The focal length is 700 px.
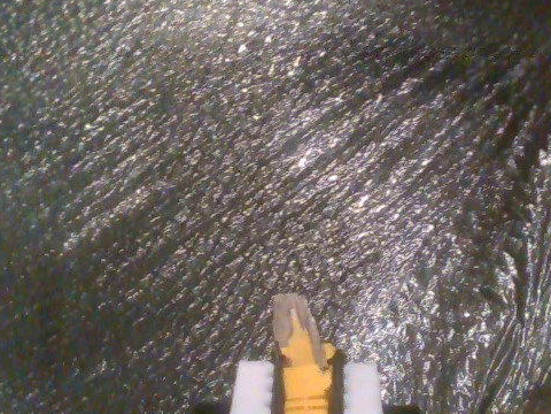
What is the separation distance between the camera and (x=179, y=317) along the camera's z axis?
35.2 cm

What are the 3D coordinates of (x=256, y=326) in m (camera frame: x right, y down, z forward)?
(-0.010, 0.060, 0.353)

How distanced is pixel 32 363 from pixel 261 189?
0.141 meters

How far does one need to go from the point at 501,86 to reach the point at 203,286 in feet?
0.592

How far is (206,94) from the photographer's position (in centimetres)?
34.6

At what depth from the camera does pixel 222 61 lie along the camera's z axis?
34.6 centimetres

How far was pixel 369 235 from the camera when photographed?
0.351 meters

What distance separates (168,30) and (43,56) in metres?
0.060

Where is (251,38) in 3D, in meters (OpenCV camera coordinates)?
(-0.011, -0.082, 0.346)

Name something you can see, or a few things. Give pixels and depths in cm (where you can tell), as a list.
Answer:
- yellow-orange cable [303, 395]
- black bubble-wrap sheet [284, 160]: 34.9 cm

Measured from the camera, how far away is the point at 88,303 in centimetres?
35.1

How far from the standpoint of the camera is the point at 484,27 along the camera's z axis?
1.149ft

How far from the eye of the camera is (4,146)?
345mm

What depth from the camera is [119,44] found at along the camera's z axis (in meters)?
0.343

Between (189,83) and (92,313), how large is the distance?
123 mm
